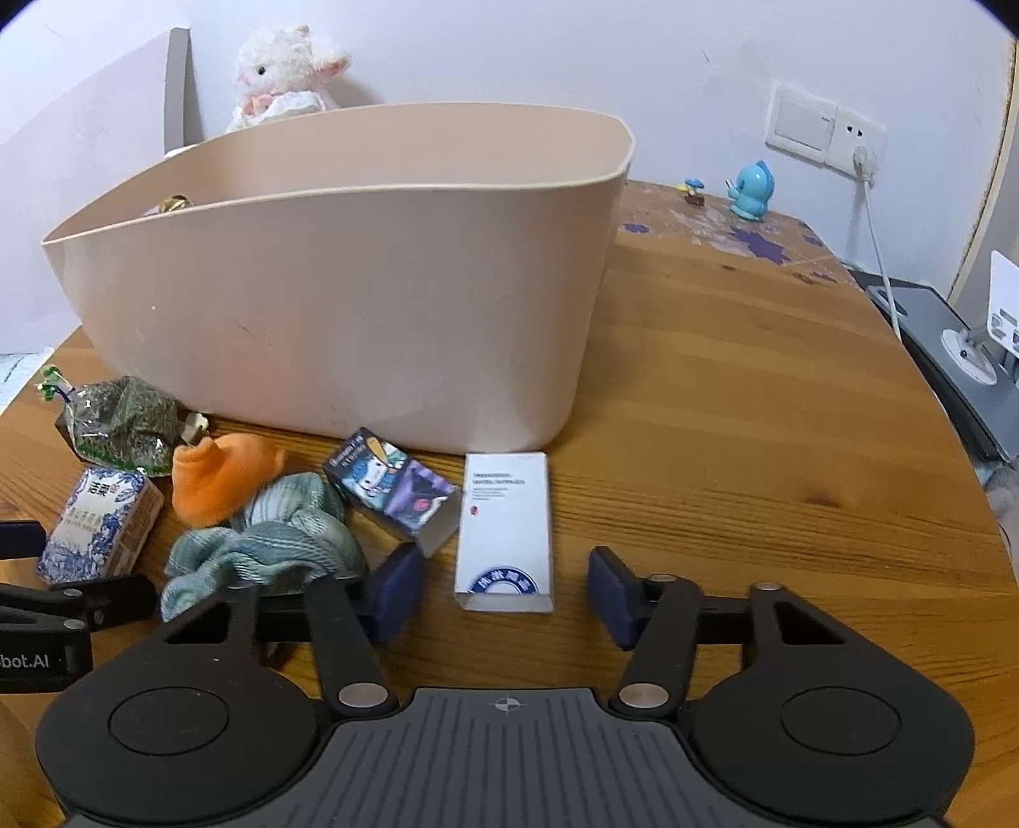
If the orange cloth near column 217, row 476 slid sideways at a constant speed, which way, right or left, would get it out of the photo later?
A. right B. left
A.
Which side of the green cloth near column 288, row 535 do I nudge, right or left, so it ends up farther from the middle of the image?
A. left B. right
B.
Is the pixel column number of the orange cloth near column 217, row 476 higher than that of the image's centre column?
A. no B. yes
A.
